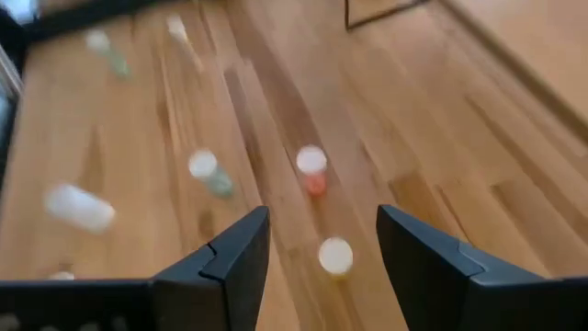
fingertips to the orange-capped bottle at pixel (312, 165), forward component along the approach axis only (cm)? Answer in JSON.
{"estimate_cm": 15.8}
